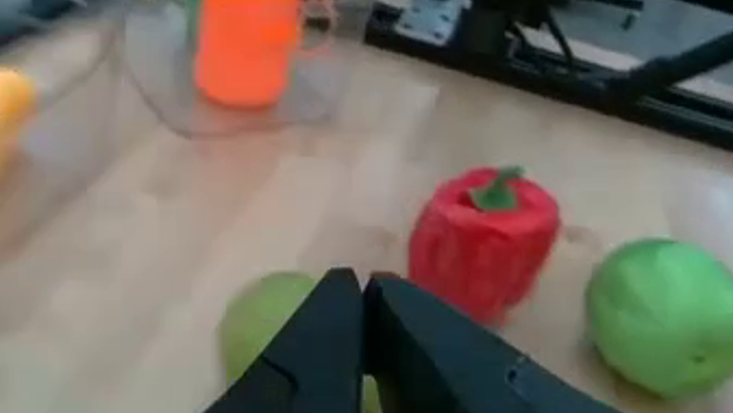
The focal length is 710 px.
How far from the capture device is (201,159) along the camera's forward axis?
48.0 centimetres

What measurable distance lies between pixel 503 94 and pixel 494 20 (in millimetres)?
72

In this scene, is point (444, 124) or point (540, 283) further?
point (444, 124)

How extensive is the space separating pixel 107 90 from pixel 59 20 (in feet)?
0.704

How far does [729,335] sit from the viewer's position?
0.362 metres

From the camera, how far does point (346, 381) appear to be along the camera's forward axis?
0.234ft

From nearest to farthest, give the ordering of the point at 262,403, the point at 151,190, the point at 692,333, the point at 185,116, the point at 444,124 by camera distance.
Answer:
the point at 262,403 < the point at 692,333 < the point at 151,190 < the point at 185,116 < the point at 444,124

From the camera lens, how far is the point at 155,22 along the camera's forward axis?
2.045ft

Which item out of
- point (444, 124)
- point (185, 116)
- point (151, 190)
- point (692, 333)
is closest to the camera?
point (692, 333)

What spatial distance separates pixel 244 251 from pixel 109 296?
85 mm

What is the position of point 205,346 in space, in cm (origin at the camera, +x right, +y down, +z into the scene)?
(-8.2, 7.1, 35.4)

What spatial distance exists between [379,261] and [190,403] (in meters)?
0.154

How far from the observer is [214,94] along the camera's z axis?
1.728 ft

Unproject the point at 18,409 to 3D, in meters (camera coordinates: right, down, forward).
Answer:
(-0.154, 0.090, 0.301)

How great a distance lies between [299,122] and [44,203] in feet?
0.686

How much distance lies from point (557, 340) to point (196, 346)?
8.04 inches

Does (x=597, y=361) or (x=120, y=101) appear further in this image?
(x=120, y=101)

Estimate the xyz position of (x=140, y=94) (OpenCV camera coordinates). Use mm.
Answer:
(-176, -87, 529)

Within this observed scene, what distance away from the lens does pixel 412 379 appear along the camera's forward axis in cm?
8.5

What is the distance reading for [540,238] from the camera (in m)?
0.373

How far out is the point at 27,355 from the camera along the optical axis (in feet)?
1.062

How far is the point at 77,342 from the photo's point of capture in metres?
0.337

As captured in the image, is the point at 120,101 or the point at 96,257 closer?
the point at 96,257
